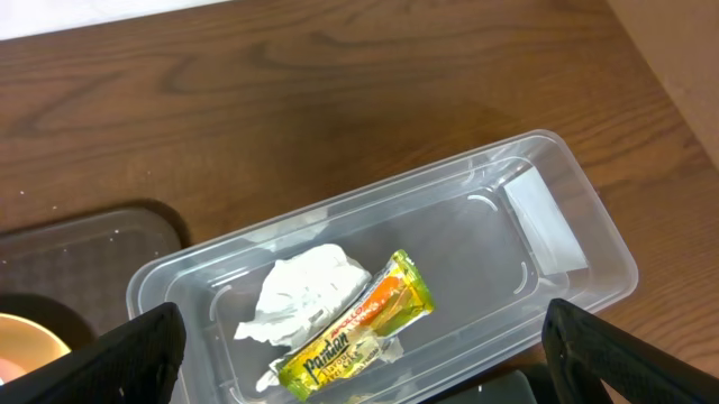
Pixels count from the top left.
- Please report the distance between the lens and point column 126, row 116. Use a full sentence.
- Along the camera's viewing axis, point column 126, row 116 is 35.3 cm out.
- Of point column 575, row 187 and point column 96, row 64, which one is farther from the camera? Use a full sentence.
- Of point column 96, row 64 and point column 575, row 187, the one with the larger depth is point column 96, row 64.
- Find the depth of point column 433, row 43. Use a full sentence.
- The z-distance from the camera to point column 433, row 43 is 42.2 cm.
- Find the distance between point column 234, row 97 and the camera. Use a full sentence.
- Point column 234, row 97 sits 37.2 cm from the camera.
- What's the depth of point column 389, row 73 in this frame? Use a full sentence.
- Measured from the camera, point column 389, row 73 is 40.2 cm away.
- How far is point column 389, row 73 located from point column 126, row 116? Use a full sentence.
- distance from point column 389, row 73 to point column 126, row 116 is roughly 27.2 cm
